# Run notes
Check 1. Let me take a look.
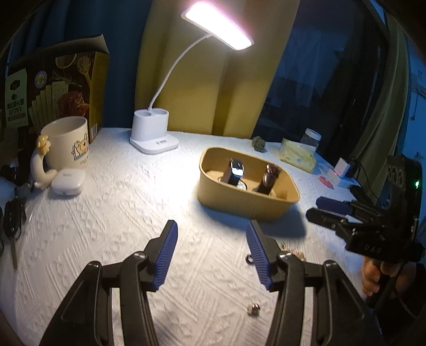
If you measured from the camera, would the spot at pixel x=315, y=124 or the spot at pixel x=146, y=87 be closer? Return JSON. {"estimate": "spot at pixel x=146, y=87"}
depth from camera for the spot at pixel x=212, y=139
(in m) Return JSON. {"estimate_m": 0.476}
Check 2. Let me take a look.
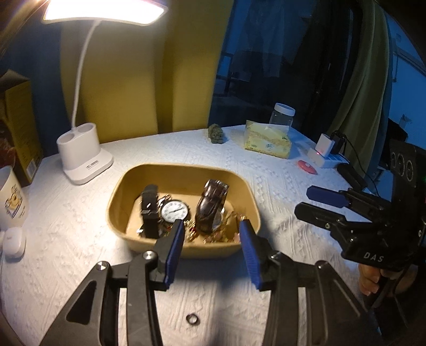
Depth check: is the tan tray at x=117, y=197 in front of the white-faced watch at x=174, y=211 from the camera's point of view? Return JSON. {"estimate": true}
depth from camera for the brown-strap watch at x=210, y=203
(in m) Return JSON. {"estimate_m": 0.167}
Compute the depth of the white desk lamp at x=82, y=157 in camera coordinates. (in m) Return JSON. {"estimate_m": 0.245}
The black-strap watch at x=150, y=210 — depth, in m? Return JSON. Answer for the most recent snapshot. {"estimate_m": 0.139}
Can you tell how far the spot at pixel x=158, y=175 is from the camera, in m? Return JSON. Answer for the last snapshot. {"estimate_m": 0.224}
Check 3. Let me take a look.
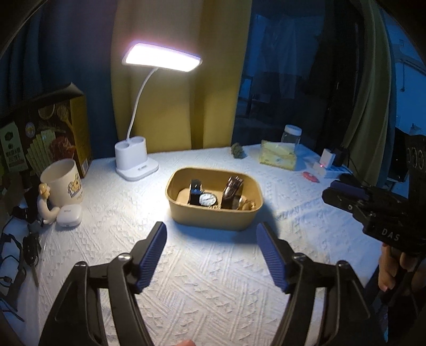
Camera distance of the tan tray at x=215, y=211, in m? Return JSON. {"estimate_m": 0.244}
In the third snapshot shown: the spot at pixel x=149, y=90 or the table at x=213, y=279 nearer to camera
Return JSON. {"estimate": "table at x=213, y=279"}
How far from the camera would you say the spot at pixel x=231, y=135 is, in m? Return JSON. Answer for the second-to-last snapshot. {"estimate_m": 0.448}
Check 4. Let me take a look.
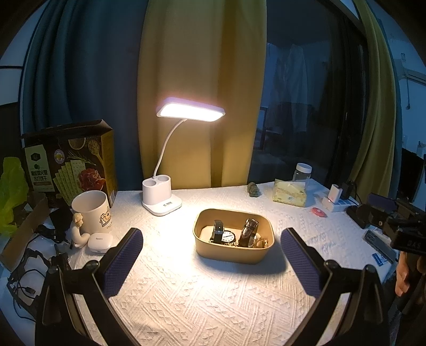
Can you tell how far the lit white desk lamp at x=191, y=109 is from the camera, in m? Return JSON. {"estimate_m": 0.276}
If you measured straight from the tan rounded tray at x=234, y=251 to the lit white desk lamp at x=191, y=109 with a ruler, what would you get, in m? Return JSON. {"estimate_m": 0.273}
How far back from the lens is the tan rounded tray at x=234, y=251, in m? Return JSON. {"estimate_m": 0.284}
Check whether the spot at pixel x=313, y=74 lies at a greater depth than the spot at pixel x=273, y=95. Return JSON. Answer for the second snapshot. {"estimate": false}
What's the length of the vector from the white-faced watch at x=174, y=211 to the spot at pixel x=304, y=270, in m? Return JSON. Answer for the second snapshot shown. {"estimate_m": 0.180}
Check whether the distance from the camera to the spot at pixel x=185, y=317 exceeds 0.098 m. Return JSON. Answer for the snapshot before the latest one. {"estimate": true}
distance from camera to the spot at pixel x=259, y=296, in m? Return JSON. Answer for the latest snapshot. {"estimate_m": 0.233}
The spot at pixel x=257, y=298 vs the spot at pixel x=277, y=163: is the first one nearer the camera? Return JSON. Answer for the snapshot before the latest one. {"estimate": true}
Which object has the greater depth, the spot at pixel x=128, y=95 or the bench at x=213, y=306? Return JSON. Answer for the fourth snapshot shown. {"estimate": "spot at pixel x=128, y=95"}
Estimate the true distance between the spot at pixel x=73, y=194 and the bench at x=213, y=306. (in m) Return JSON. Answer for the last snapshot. {"estimate_m": 0.461}
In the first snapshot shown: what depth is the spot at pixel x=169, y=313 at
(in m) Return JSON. {"estimate_m": 0.115}
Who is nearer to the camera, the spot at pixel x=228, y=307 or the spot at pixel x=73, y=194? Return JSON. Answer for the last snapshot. {"estimate": "spot at pixel x=228, y=307"}
